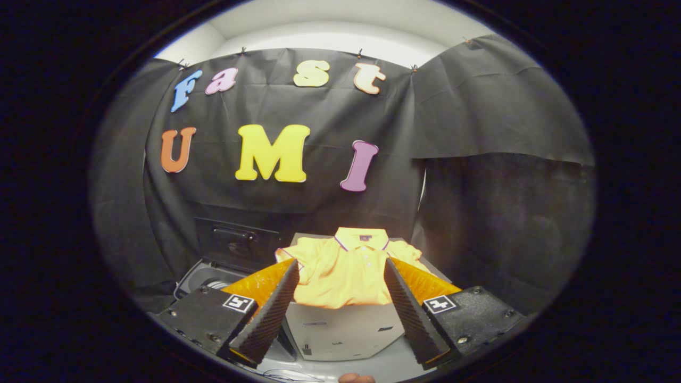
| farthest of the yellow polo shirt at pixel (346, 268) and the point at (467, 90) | The point at (467, 90) |
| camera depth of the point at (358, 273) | 33.3 centimetres |
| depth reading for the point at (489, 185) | 47.4 centimetres |
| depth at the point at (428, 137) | 74.3 centimetres |
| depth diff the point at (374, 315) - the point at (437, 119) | -41.1 centimetres |
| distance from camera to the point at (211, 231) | 46.8 centimetres |
